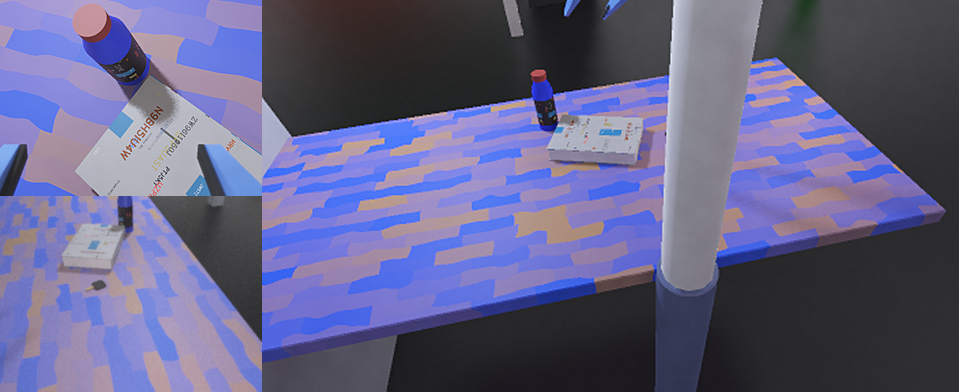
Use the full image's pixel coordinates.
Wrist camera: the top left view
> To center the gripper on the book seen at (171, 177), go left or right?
To center on the book seen at (171, 177), the arm must translate right.
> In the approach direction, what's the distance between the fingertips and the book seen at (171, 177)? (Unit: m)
The along-axis distance from the fingertips to the book seen at (171, 177) works out to 0.178 metres.
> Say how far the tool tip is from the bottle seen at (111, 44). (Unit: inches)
Distance from the claw tips to the bottle seen at (111, 44) is estimated at 7.7 inches.
